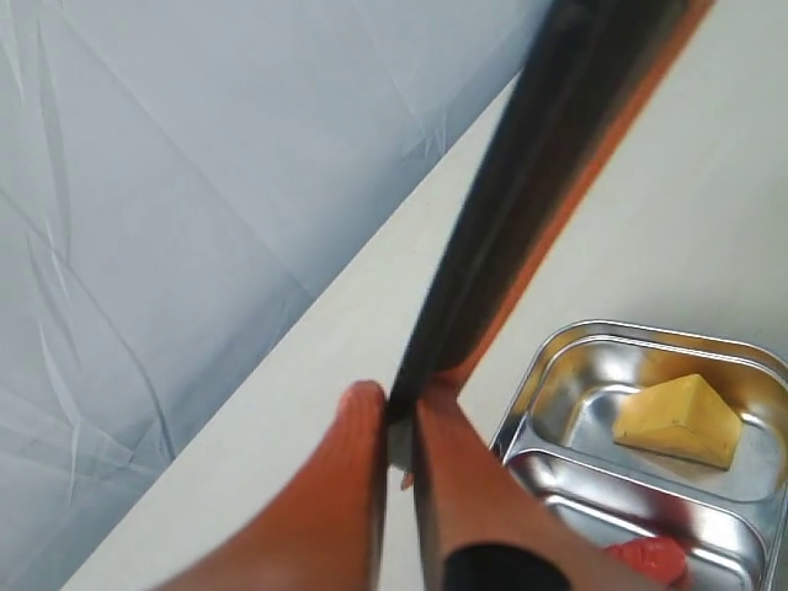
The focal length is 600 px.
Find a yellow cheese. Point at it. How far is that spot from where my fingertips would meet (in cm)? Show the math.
Where the fingertips would meet: pixel (400, 429), depth ≈ 12.0 cm
Yellow cheese: pixel (680, 419), depth ≈ 34.3 cm
Forward = object depth − fingertip depth = 34.3 − 12.0 = 22.3 cm
Right of the fingertips ≈ 16.0 cm
Down from the fingertips ≈ 5.3 cm
Total distance = √(forward² + right² + down²) = √(22.3² + 16.0² + 5.3²) = 28.0 cm
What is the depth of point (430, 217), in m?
0.669
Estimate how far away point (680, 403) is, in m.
0.351
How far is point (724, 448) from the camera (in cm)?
35.5
